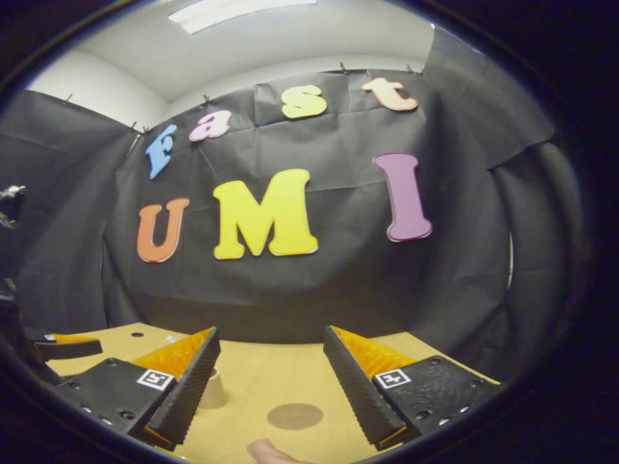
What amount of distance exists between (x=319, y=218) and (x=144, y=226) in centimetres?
84.5

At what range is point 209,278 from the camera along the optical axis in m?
0.63

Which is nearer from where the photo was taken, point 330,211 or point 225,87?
point 330,211

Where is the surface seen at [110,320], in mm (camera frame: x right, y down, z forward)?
(-1147, 604, 672)

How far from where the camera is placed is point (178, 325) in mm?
600

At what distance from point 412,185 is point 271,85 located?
929mm

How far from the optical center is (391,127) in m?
0.66

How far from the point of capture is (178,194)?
2.590 ft

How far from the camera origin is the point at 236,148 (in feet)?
2.54

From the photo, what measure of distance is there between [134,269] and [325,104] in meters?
1.26

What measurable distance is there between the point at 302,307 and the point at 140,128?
184.5cm

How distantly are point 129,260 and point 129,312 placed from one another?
31.3 cm

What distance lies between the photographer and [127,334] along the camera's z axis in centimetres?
47.2

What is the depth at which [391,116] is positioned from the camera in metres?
0.67

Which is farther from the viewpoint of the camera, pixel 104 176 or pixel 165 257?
pixel 104 176

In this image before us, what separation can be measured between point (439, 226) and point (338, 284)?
0.38m

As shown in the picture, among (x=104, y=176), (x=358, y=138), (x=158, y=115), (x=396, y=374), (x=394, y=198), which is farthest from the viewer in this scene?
(x=158, y=115)

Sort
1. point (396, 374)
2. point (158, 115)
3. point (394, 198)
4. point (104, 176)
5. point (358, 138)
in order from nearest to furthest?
point (396, 374)
point (394, 198)
point (358, 138)
point (104, 176)
point (158, 115)

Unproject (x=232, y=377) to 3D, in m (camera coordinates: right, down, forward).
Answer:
(-0.166, 0.399, 0.354)

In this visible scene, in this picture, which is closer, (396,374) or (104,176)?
(396,374)

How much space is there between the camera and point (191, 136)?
2.828 feet

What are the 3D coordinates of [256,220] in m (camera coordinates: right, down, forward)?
(-0.173, -0.046, 0.669)

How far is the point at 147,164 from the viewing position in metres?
0.91
